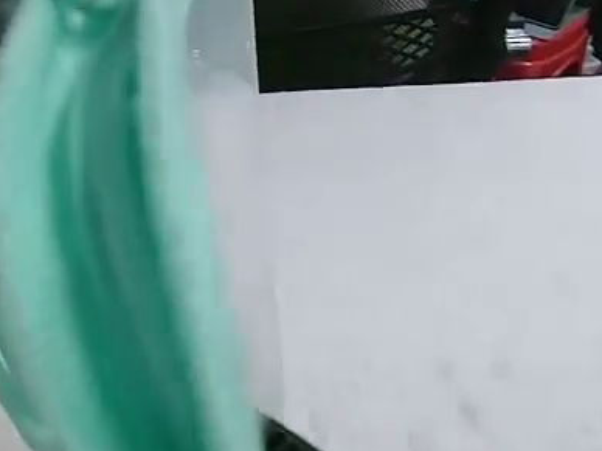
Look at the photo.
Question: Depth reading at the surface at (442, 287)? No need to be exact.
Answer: 353 mm

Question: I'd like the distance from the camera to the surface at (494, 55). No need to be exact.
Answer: 826 mm

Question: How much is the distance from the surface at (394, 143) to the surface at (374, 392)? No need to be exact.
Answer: 188 mm

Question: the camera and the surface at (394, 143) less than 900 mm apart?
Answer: Yes

